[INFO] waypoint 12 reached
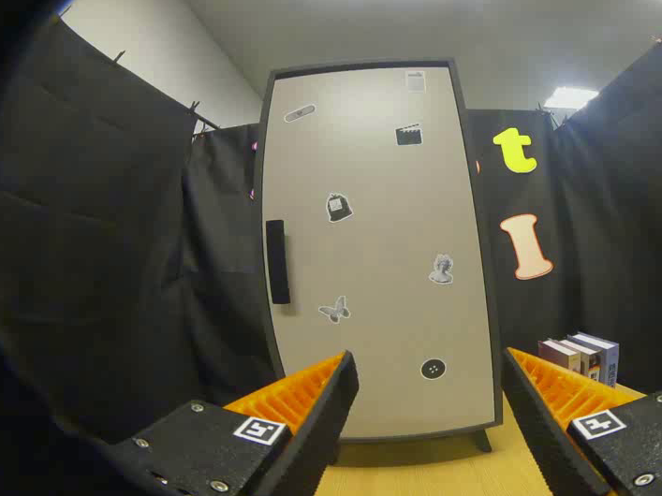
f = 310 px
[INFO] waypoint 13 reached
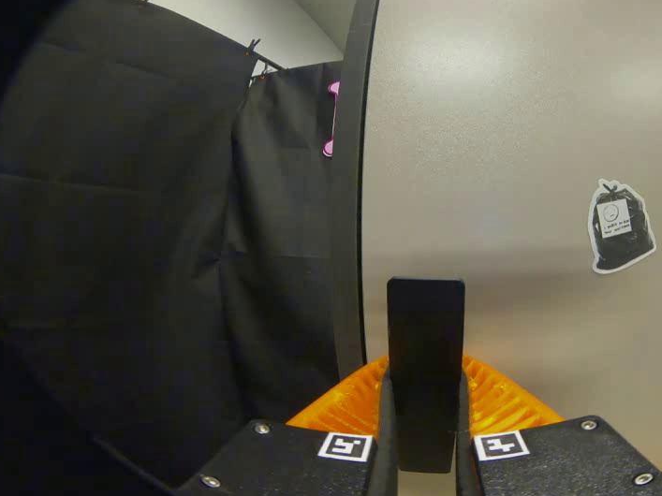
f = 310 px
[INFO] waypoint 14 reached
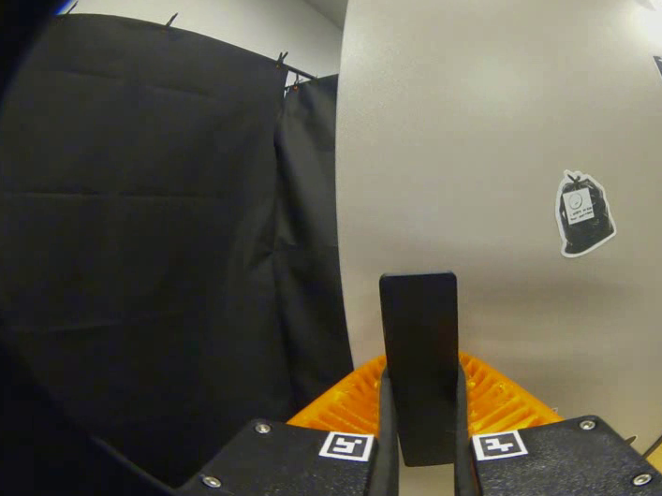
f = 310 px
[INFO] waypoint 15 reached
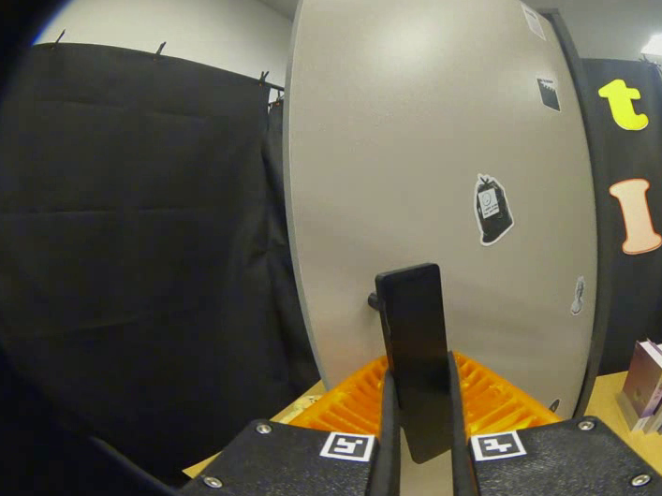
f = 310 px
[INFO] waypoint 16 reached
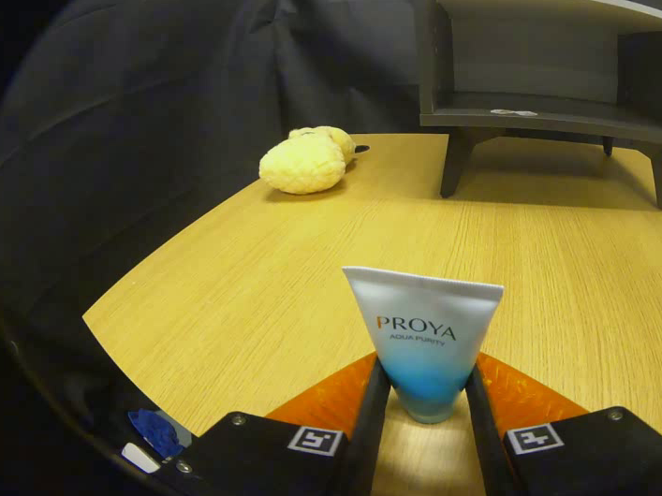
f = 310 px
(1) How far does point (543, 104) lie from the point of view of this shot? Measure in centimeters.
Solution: 31
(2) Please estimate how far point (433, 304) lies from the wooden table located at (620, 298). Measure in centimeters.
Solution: 22
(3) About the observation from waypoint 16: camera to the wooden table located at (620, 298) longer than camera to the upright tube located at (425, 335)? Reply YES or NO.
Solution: YES
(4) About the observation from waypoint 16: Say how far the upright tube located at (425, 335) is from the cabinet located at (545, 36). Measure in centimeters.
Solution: 61
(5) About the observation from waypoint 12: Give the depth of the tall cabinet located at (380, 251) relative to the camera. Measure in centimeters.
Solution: 45
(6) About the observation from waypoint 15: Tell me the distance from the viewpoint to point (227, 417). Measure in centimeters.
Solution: 93
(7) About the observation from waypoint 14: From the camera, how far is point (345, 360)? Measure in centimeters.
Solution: 90
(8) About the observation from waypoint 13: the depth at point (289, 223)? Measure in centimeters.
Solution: 88
